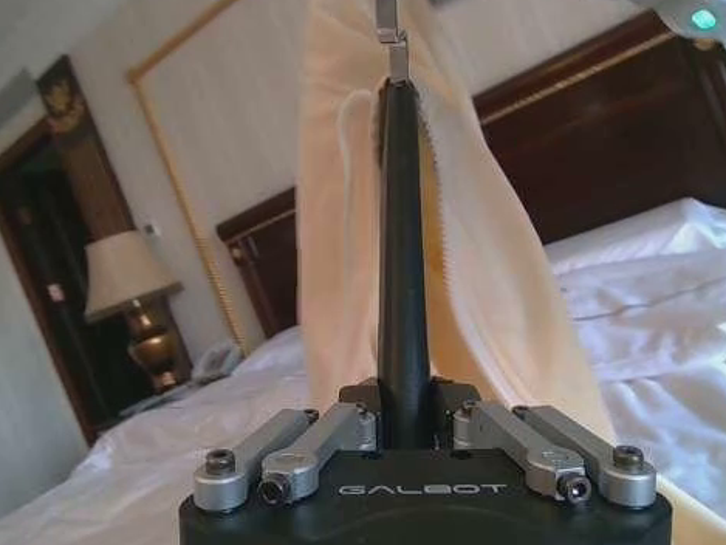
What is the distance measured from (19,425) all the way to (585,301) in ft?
11.21

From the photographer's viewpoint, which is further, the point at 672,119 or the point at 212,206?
the point at 212,206

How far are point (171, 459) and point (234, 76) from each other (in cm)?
163.2

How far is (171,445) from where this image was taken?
1489mm

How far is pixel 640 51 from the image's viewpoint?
5.445 feet

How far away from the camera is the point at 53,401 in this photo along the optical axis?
362.4 cm

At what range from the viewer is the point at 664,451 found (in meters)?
0.61

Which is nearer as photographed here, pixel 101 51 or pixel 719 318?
pixel 719 318

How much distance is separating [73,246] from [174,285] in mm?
1402

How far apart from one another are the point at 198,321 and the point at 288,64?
128.0 centimetres

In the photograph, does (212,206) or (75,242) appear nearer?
(212,206)

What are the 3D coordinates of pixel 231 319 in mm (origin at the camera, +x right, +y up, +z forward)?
(-589, -211, 2754)

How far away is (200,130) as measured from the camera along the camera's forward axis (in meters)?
2.63

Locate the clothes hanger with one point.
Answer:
(403, 234)

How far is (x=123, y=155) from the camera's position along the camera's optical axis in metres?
2.92

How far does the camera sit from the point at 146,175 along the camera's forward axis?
9.392 feet

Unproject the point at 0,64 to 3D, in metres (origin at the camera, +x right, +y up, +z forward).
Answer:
(-1.911, 1.100, 3.193)

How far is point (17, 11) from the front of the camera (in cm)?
288.1
